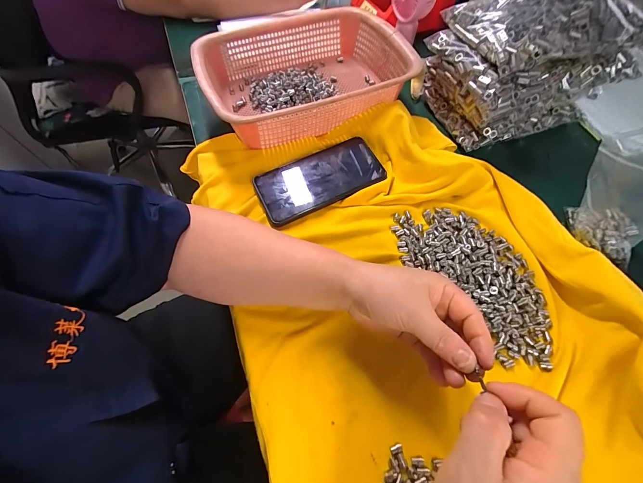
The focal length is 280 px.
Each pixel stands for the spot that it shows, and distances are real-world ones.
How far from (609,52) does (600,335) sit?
0.33 m

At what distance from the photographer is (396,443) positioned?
239 mm

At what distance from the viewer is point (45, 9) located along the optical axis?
667 mm

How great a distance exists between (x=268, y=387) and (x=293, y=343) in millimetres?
44

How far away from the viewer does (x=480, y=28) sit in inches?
13.75

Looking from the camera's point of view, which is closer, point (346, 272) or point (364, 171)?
point (346, 272)

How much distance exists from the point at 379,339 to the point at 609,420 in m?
0.20

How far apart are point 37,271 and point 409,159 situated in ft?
1.22

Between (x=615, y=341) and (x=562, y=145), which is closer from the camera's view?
(x=615, y=341)

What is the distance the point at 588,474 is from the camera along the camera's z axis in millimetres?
230

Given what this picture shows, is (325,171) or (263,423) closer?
(263,423)

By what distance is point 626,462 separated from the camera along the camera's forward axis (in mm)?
229

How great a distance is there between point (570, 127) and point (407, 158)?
295 mm

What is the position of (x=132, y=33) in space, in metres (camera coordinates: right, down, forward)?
(-0.445, -0.489, 0.664)

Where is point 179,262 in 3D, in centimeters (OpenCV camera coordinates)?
(-13.2, 2.0, 26.2)

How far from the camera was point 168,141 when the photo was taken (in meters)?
1.29

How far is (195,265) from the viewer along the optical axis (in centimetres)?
26.0

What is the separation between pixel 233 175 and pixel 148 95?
2.273 ft

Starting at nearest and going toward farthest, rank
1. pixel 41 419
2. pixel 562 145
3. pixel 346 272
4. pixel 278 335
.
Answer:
pixel 41 419, pixel 346 272, pixel 278 335, pixel 562 145

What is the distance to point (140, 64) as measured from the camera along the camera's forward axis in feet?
2.46

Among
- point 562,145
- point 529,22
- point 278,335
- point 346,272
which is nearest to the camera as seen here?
point 346,272

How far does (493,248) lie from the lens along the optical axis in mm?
330

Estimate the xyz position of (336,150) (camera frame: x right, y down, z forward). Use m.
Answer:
(0.020, -0.123, 0.382)
